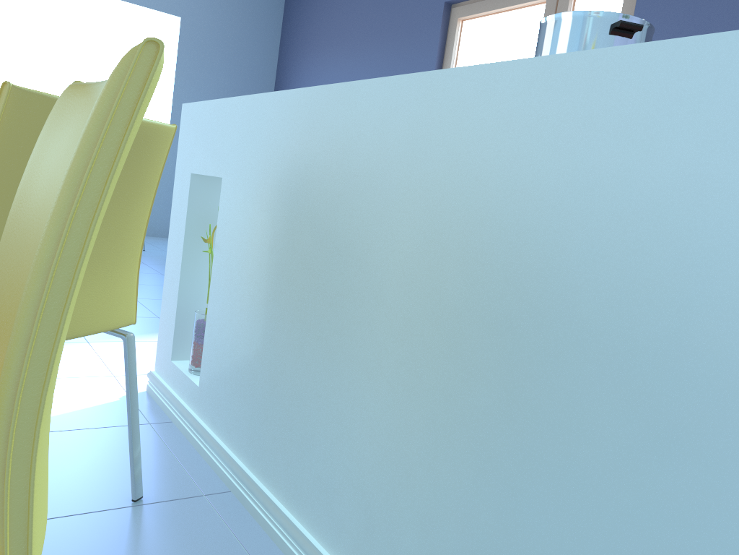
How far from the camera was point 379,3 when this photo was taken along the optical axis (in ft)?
16.0

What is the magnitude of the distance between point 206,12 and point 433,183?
18.7 feet

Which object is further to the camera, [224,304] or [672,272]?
[224,304]

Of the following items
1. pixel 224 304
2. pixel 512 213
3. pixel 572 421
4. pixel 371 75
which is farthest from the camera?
pixel 371 75

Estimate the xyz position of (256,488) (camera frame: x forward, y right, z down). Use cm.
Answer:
(120, -21, 40)

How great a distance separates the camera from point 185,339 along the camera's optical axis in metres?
1.70

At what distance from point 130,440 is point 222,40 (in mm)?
5450

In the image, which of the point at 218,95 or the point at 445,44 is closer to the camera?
the point at 445,44

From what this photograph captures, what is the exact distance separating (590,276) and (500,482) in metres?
0.26

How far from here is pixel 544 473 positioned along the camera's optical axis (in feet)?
2.20

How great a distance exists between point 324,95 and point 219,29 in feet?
17.6

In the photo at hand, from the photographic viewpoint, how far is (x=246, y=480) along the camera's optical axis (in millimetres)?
1237

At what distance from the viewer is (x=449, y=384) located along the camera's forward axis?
2.62 feet

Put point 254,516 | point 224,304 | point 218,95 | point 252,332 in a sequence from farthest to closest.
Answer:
1. point 218,95
2. point 224,304
3. point 252,332
4. point 254,516

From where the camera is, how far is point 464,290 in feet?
2.57

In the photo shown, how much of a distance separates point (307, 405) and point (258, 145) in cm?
54

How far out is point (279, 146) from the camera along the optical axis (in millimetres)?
1220

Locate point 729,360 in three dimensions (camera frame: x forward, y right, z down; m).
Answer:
(0.52, 0.29, 0.07)

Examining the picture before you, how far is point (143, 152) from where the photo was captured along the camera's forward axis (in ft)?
3.42

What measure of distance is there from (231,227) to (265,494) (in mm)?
562

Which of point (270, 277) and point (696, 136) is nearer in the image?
point (696, 136)

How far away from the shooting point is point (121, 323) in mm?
1130

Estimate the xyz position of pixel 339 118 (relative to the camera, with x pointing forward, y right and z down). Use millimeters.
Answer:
(1044, -49, -258)
